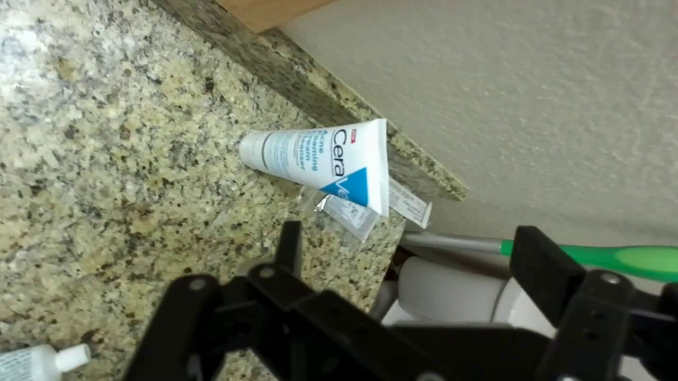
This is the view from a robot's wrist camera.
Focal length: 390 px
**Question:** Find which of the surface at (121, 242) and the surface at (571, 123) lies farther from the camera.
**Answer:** The surface at (121, 242).

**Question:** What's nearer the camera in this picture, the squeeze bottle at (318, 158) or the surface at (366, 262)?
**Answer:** The squeeze bottle at (318, 158).

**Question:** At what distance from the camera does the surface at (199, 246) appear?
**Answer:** 14.6 inches.

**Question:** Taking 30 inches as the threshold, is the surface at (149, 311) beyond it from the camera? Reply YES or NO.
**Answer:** NO.

